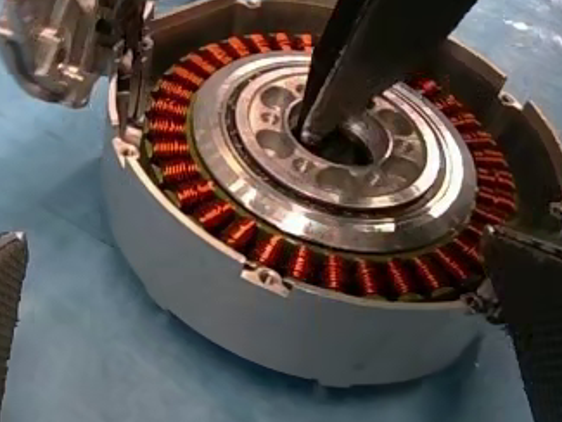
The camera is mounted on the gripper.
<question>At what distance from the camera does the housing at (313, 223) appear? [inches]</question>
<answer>4.9 inches.</answer>
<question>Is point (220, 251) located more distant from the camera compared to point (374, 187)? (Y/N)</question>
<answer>N.</answer>
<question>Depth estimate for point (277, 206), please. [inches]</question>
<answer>4.9 inches.</answer>
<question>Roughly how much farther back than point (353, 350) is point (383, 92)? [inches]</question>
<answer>0.9 inches.</answer>
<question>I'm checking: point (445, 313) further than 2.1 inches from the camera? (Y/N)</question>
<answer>Y.</answer>
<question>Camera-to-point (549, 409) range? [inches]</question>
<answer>3.6 inches.</answer>
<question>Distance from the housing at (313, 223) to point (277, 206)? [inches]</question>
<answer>0.3 inches.</answer>
